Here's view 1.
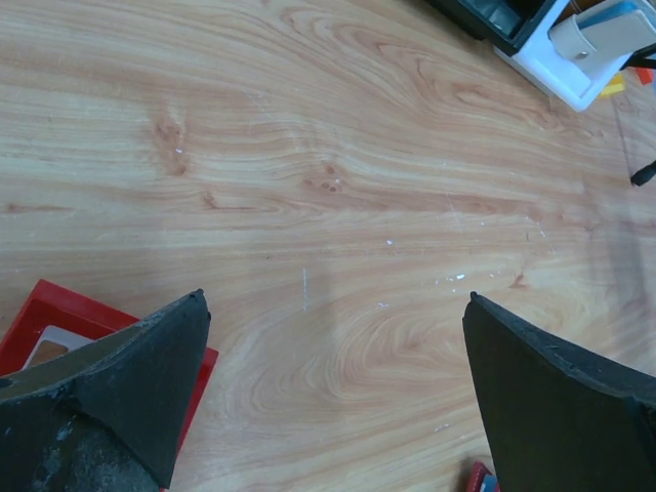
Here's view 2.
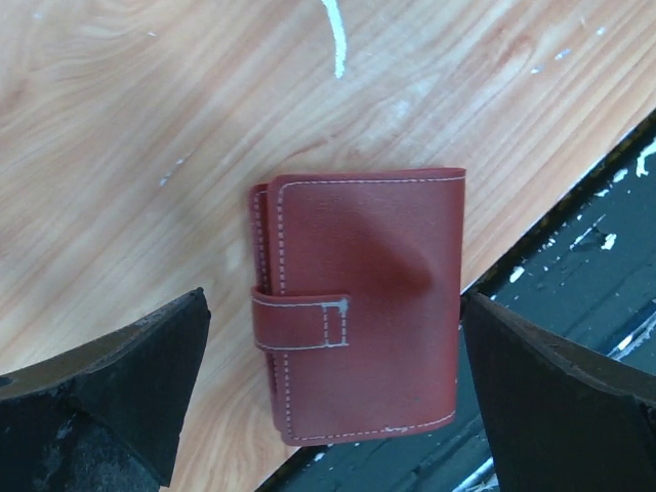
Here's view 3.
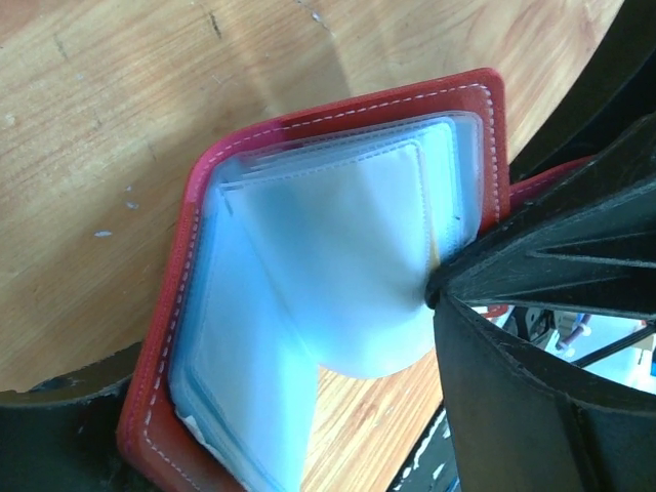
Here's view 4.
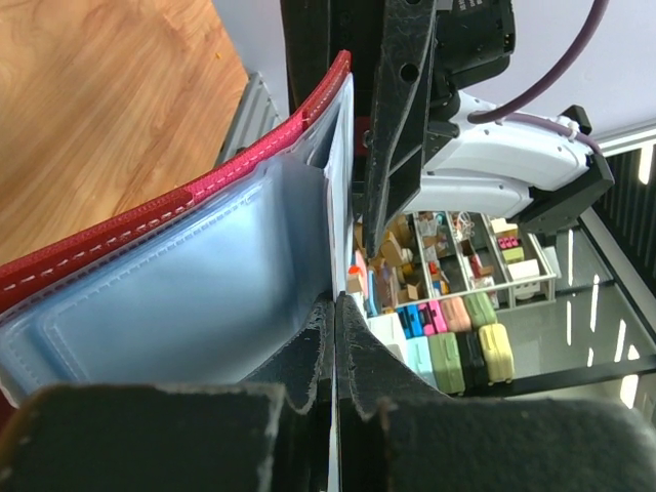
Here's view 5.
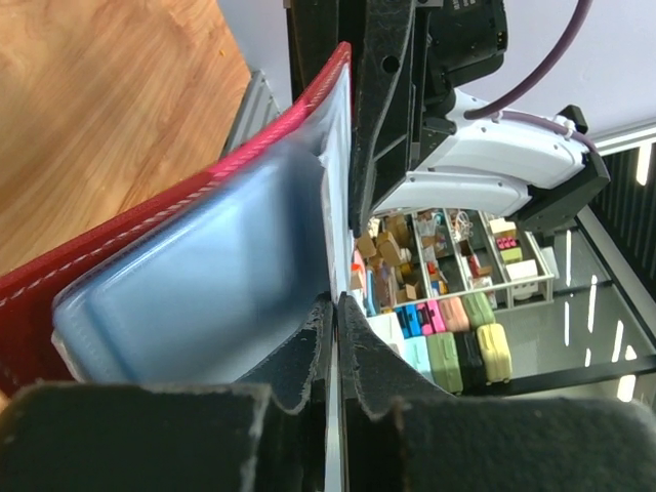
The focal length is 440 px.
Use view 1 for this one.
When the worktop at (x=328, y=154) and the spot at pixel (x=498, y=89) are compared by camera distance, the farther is the spot at pixel (x=498, y=89).
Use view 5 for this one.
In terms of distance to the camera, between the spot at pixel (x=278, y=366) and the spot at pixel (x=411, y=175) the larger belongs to the spot at pixel (x=411, y=175).
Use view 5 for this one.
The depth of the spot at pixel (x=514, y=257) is 469.0 centimetres.
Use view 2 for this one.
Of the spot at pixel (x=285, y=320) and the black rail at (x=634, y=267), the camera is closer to the spot at pixel (x=285, y=320).
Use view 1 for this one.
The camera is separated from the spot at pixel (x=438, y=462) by 26.7 centimetres.
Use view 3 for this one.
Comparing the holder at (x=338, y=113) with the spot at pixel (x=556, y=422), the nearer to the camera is the spot at pixel (x=556, y=422).
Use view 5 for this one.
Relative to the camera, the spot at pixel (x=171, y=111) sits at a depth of 40.5 centimetres.
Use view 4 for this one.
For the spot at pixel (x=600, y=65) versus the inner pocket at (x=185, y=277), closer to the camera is the inner pocket at (x=185, y=277).
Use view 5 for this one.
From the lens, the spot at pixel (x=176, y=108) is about 41.8 centimetres away.
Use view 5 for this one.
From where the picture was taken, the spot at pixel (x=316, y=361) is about 8.9 centimetres away.
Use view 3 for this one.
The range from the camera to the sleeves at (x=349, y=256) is 12.6 centimetres.
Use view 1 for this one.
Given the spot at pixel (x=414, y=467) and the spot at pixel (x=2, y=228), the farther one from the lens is the spot at pixel (x=414, y=467).
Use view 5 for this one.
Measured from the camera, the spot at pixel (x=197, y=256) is 10.8 centimetres away.
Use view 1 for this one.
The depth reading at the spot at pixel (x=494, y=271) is 33.8 centimetres.
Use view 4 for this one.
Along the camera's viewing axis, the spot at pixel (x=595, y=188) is 44.2 centimetres out.
